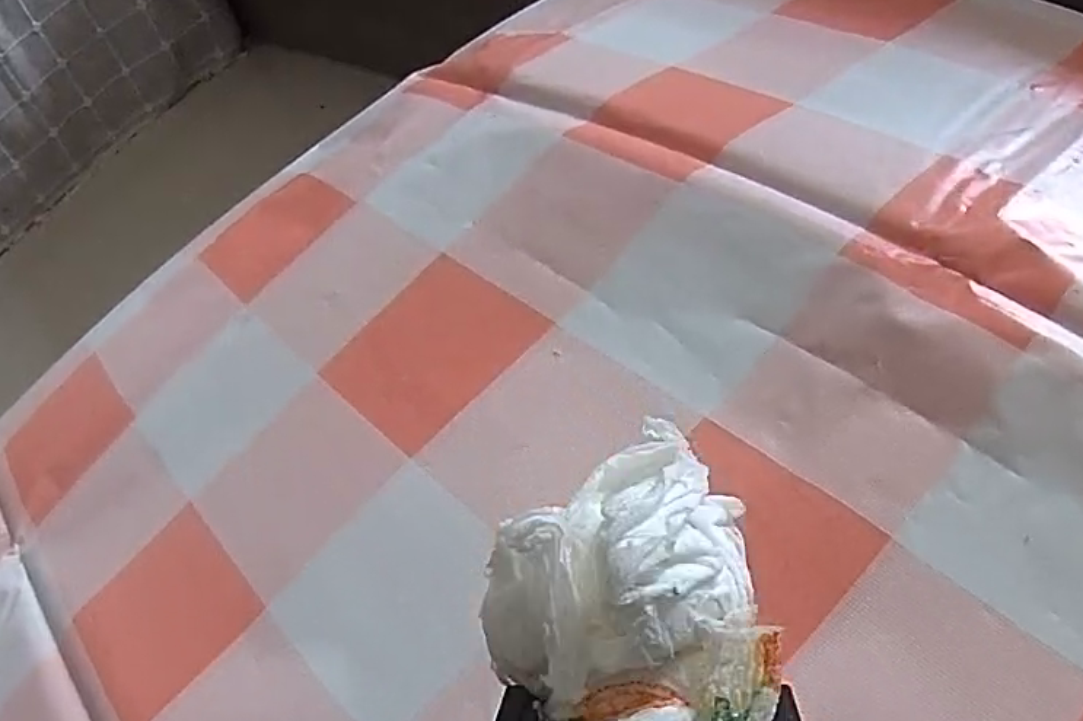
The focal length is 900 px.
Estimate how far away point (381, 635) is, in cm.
21.3
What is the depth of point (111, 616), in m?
0.24
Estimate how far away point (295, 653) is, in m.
0.22
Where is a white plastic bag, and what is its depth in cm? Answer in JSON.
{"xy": [617, 605], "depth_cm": 11.3}
